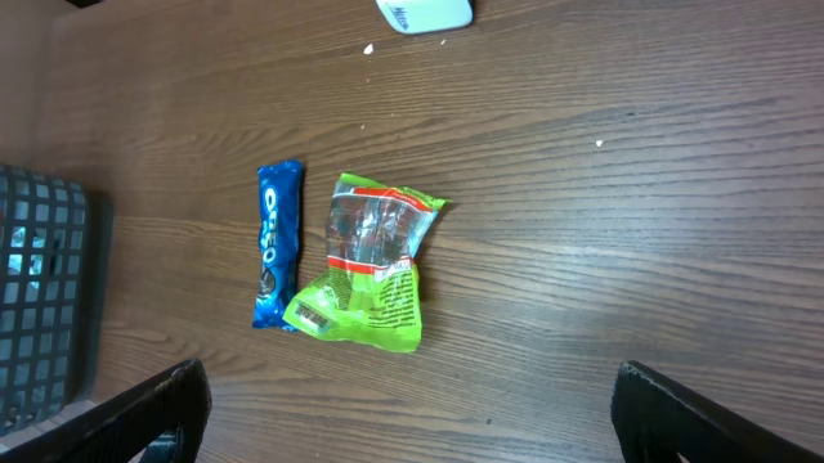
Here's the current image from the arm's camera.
Q: To head to the green crinkled plastic snack bag at (355, 306), should the blue Oreo pack move down or up in the image?
A: down
Q: To be centred horizontally in the shot, must the blue Oreo pack move to the right or to the left?
A: right
Q: In which horizontal direction in the image should the gripper be moved to increase its clearance from the green crinkled plastic snack bag at (355, 306)?
A: right
